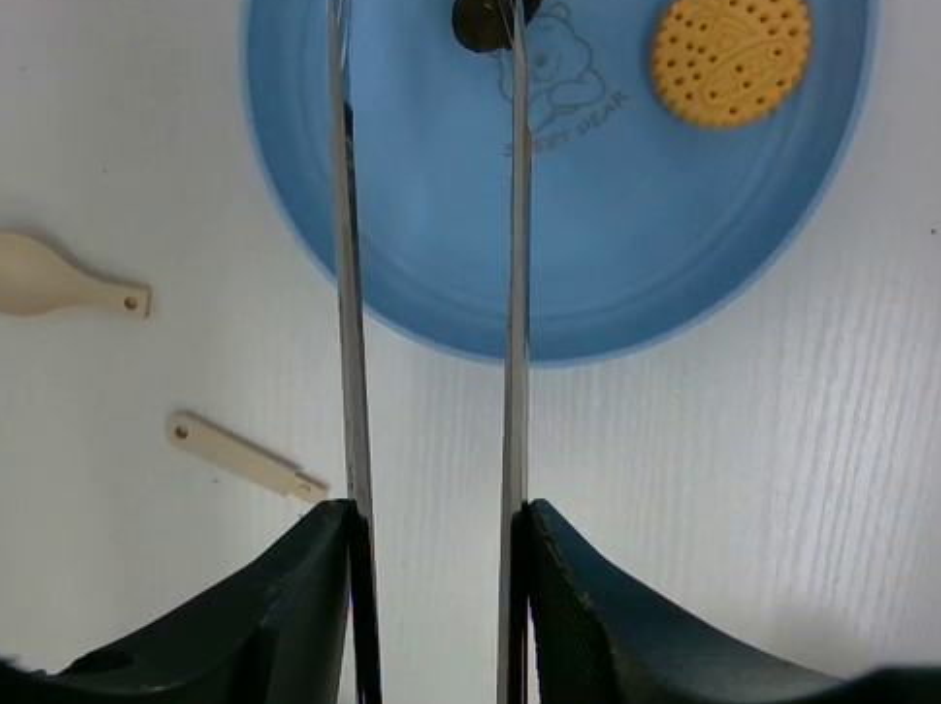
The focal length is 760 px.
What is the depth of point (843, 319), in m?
0.269
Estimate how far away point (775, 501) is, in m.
0.288
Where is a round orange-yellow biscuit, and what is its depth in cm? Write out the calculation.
Position in the image: (732, 51)
Opposite edges: (654, 47), (810, 47)
Size in pixels = 810 − 654 = 156 px
Actual size ≈ 4.7 cm
Distance = focal length × actual size / size in pixels = 760 × 4.7 / 156 = 22.9 cm
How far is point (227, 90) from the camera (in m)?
0.283
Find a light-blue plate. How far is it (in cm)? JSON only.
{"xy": [662, 212], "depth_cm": 26.3}
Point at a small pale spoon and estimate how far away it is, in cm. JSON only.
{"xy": [12, 274], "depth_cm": 30.4}
